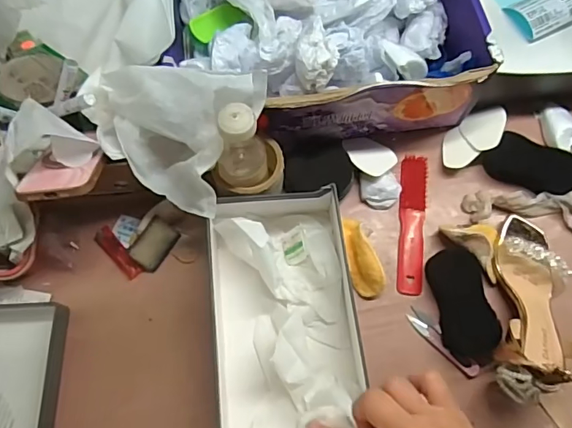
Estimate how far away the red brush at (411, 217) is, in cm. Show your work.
Opposite edges: (414, 155), (409, 295)
Physical size across the view ≈ 18.9 cm
Size in pixels = √((414 - 409)² + (295 - 155)²) = 140 px
Focal length ≈ 480 px
Distance = focal length · physical size / size in pixels = 480 · 18.9 / 140 = 64.8 cm
